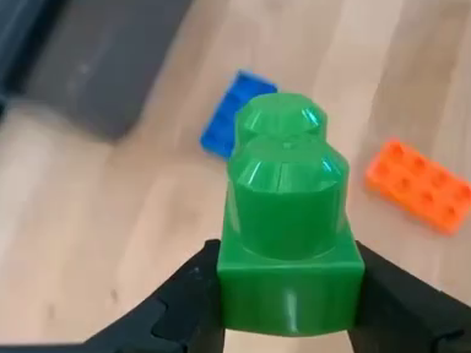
**A box must be placed so both the green block at (290, 261) and the orange studded block at (434, 194) are to its right in the image. Which one should it sit just beside, the green block at (290, 261) or the orange studded block at (434, 194)?**
the green block

**Which half of the picture (left or right) would you mask so that the orange studded block at (434, 194) stays visible?**
left

**With a gradient filter shading the upper part of the frame, which of the green block at (290, 261) or the orange studded block at (434, 194) receives heavier shading?**
the orange studded block

**Suppose a cable pulls the orange studded block at (434, 194) and the green block at (290, 261) toward the lens at the same speed. Does the orange studded block at (434, 194) arrive first?**
no

